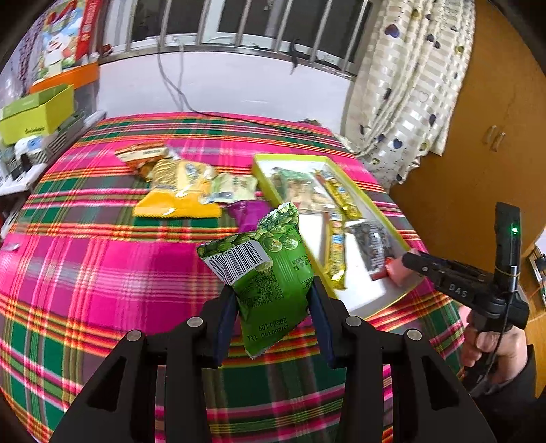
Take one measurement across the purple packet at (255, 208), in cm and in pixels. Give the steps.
Physical size ≈ 4.4 cm
Endpoints: (235, 221), (267, 202)
Size in the image = sqrt((267 - 235)^2 + (221 - 202)^2) = 37 px
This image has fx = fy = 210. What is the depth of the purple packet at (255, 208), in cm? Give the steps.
Depth = focal length * physical size / size in the image = 210 * 4.4 / 37 = 25.0 cm
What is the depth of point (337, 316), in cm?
8.1
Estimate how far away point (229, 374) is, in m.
0.143
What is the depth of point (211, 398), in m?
0.124
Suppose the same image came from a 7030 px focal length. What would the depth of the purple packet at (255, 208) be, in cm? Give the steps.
Depth = focal length * physical size / size in the image = 7030 * 4.4 / 37 = 836.0 cm
